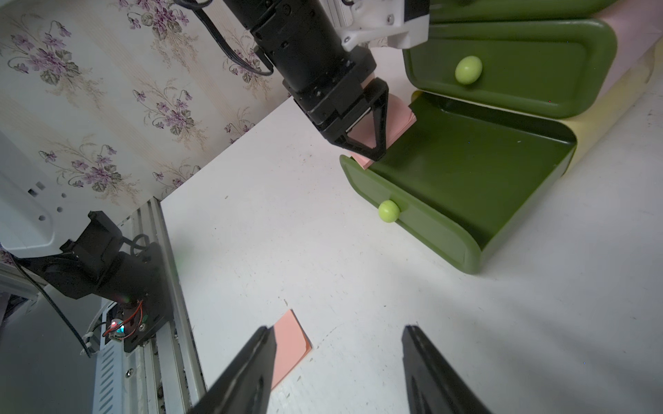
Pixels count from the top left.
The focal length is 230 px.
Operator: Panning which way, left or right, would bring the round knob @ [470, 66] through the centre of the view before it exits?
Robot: right
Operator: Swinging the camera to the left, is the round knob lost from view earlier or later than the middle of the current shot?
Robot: earlier
